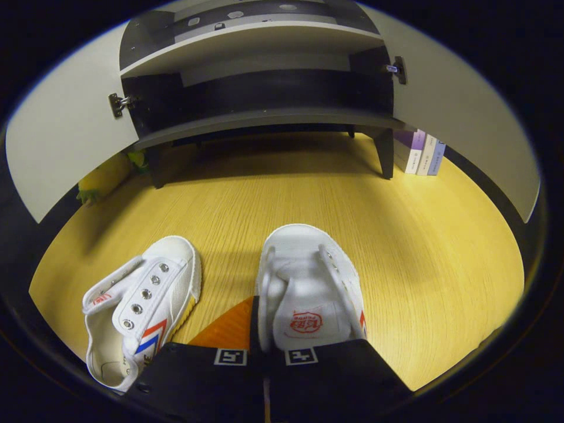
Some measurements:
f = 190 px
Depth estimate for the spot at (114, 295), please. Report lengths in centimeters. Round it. 9 cm.
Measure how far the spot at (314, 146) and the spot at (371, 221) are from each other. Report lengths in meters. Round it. 0.28 m.
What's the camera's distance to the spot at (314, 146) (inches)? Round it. 17 in.
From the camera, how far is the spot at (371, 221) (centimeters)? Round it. 24 cm.
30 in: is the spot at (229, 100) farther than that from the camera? No.
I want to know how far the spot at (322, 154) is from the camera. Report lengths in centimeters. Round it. 39 cm.
